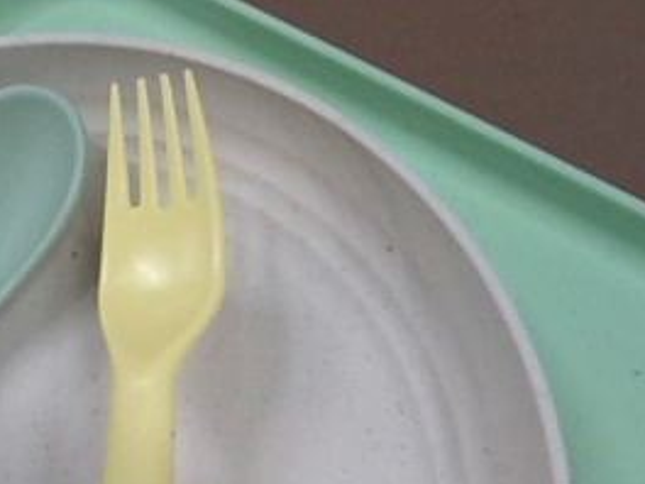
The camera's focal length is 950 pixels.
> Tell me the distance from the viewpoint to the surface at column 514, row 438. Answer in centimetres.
18
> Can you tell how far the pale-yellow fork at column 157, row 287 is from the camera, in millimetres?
179
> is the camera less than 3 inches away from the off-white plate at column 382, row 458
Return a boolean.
false
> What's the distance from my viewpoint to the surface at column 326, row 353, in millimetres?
197
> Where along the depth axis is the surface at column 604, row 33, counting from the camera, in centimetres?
24
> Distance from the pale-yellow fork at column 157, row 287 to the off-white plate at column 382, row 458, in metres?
0.06
